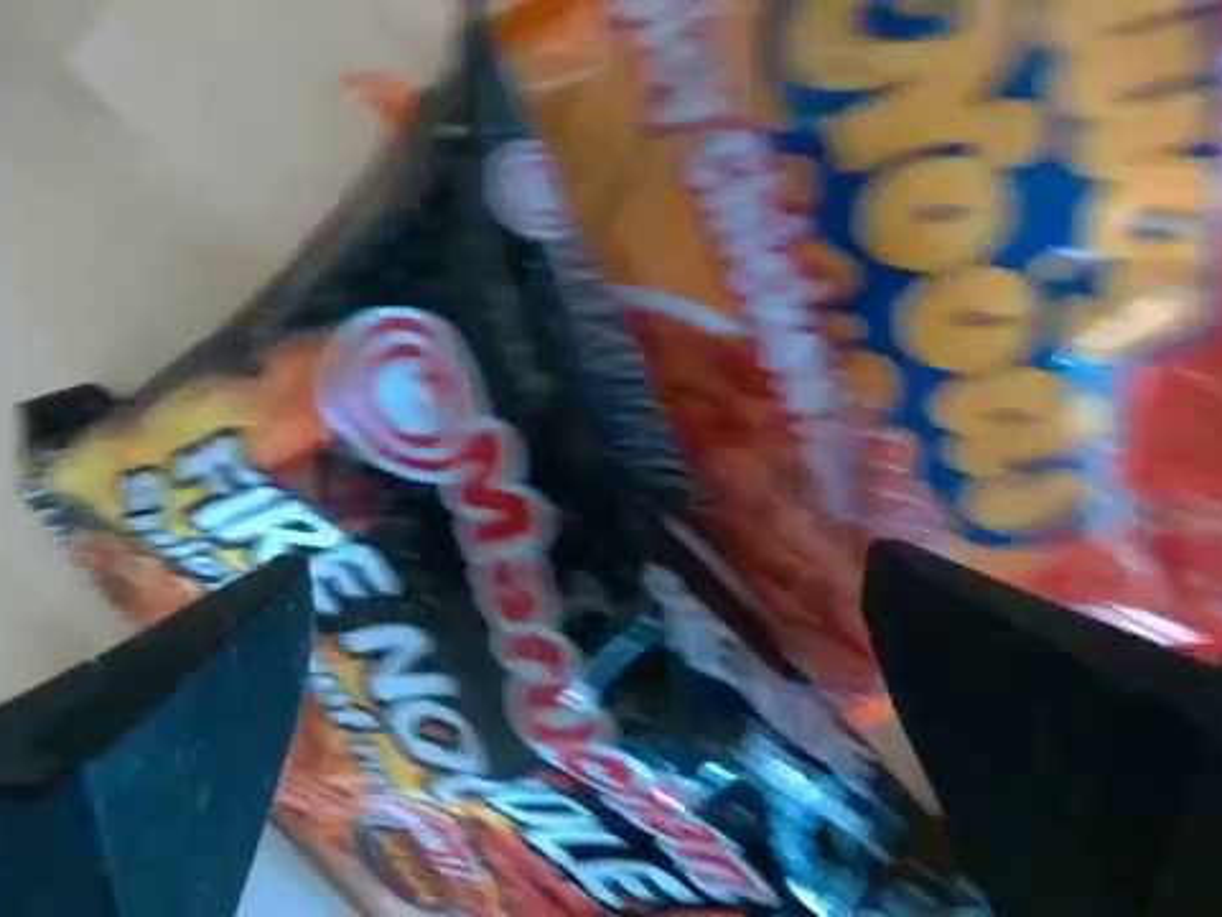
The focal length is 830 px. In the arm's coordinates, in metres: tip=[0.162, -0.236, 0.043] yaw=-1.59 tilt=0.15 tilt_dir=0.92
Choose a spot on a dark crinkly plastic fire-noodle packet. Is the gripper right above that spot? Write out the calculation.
Dark crinkly plastic fire-noodle packet: pixel (548, 765)
Where the gripper would land: (580, 600)
Offset right in the image ≈ -0.004 m
Offset up in the image ≈ -0.023 m
Image right, in the arm's axes = (cos(yaw), sin(yaw)) = (cos(-1.59), sin(-1.59)) = (-0.019, -1.000)
Image up, in the arm's axes = (-sin(yaw), cos(yaw)) = (1.000, -0.019)
Move = offset right × image right + offset up × image up = -0.004 × (-0.019, -1.000) + (-0.023) × (1.000, -0.019) = (-0.023, 0.004) m
Target = tip + move = (0.162, -0.236) + (-0.023, 0.004) = (0.139, -0.232) m
Distance to move = √((-0.023)² + 0.004²) = 0.023 m
Lined up (within 0.02 m)? 0.023 ≥ 0.02, so no
